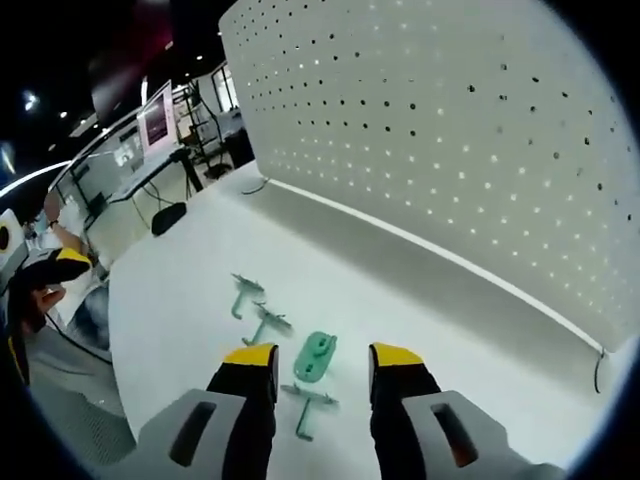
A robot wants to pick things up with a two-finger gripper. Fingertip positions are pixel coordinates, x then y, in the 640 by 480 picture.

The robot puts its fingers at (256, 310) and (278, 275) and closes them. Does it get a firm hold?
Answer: No

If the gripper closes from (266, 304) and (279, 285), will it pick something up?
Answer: No

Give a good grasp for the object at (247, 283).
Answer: [[244, 295], [256, 277]]

